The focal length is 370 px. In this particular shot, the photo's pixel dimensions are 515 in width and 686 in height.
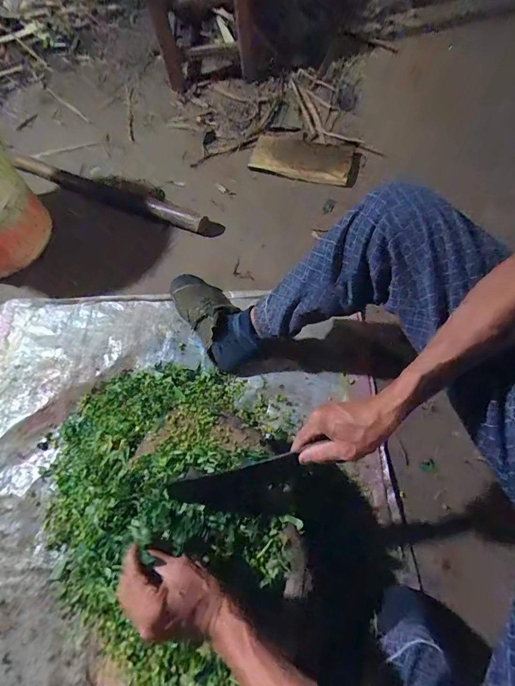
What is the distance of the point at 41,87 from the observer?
122.4cm

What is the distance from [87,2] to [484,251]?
5.647 feet

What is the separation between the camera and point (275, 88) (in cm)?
108.9

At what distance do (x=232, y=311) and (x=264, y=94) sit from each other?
2.502 feet

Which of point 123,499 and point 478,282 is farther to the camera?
point 123,499

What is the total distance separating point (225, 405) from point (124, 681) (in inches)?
17.23

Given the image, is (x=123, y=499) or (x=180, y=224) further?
(x=180, y=224)

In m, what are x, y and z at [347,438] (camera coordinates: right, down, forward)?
(0.107, 0.114, 0.441)

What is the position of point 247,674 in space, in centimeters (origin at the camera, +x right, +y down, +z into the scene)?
(-0.9, 30.4, 33.9)

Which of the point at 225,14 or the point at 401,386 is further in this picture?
the point at 225,14

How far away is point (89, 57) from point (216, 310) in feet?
3.962

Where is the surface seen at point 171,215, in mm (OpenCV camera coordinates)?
(-216, -319, 929)

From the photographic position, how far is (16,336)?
863 mm

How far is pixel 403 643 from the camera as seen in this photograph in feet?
1.627

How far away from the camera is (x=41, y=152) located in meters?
1.154

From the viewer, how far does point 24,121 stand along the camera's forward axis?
1.162 meters

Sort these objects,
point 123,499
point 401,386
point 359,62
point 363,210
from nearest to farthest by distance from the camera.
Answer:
1. point 401,386
2. point 363,210
3. point 123,499
4. point 359,62

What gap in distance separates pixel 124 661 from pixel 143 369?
0.494 meters

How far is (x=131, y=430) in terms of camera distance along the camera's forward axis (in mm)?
697

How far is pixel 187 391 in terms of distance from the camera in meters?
0.773

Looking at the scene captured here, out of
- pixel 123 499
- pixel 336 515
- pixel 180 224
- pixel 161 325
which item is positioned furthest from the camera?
pixel 180 224

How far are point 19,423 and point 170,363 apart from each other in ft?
1.083

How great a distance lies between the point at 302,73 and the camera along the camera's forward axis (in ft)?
3.566
